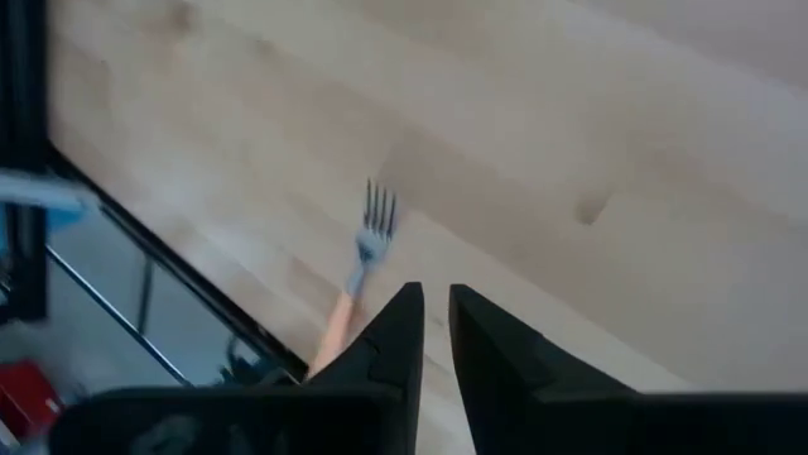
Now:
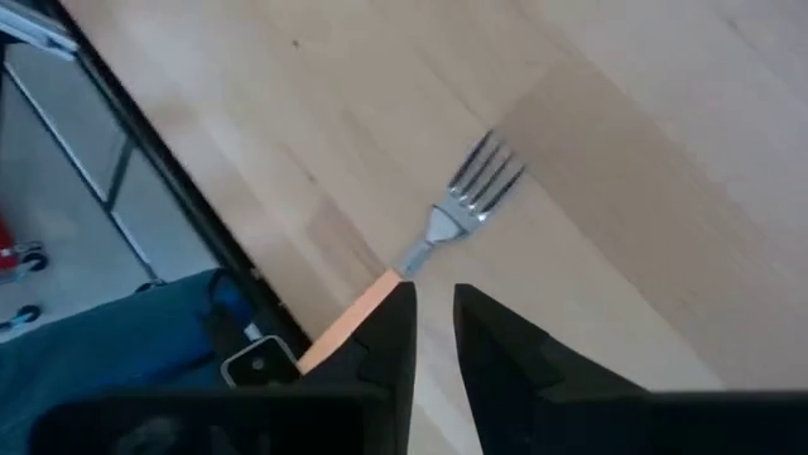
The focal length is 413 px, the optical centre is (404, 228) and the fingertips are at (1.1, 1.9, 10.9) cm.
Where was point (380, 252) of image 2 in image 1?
[335, 283]
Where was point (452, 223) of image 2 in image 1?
[372, 248]
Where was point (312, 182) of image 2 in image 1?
[281, 250]
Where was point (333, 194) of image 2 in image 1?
[296, 253]
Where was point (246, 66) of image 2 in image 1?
[219, 181]
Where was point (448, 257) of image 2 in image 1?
[377, 272]
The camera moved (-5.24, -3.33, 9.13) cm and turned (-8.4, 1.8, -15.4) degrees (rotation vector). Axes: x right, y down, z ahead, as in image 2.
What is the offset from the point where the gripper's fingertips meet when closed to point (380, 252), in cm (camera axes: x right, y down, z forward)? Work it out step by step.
Same point in image 1: (335, 283)
Lens distortion: small
Without the rotation = (335, 283) rotated by (8.4, -1.8, 15.4) degrees = (318, 201)
Disparity in x = 318 - 380 = -62 px
Pixels from centre = 318 - 404 = -86 px
Depth = (focal length * move right - pixels from centre * move ahead) / disparity = (413 * (-5.24) - (-86) * 9.13) / (-62) = (-2164.12 - (-785.18)) / (-62) = -1378.94 / (-62) = 22.2 cm
Right of the camera = (x - centre x) * depth / focal length = (380 - 404) * 22.2 / 413 = -1.3 cm
Down from the camera = (y - centre y) * depth / focal length = (252 - 228) * 22.2 / 413 = 1.3 cm
Offset = (right, down, depth) - fingertips = (-1.3, 1.3, 22.2) - (1.1, 1.9, 10.9) = (-2.4, -0.6, 11.3) cm
Is that point where the fingertips would close? no
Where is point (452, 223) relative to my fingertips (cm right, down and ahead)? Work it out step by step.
Same point in image 1: (372, 248)
Lens distortion: small
Without the rotation = (372, 248) rotated by (8.4, -1.8, 15.4) degrees = (363, 177)
Disparity in x = 363 - 452 = -89 px
Pixels from centre = 363 - 404 = -41 px
Depth = (focal length * move right - pixels from centre * move ahead) / disparity = (413 * (-5.24) - (-41) * 9.13) / (-89) = (-2164.12 - (-374.33)) / (-89) = -1789.79 / (-89) = 20.1 cm
Right of the camera = (x - centre x) * depth / focal length = (452 - 404) * 20.1 / 413 = 2.3 cm
Down from the camera = (y - centre y) * depth / focal length = (223 - 228) * 20.1 / 413 = -0.2 cm
Offset = (right, down, depth) - fingertips = (2.3, -0.2, 20.1) - (1.1, 1.9, 10.9) = (1.2, -2.1, 9.2) cm
Is that point where the fingertips would close? no
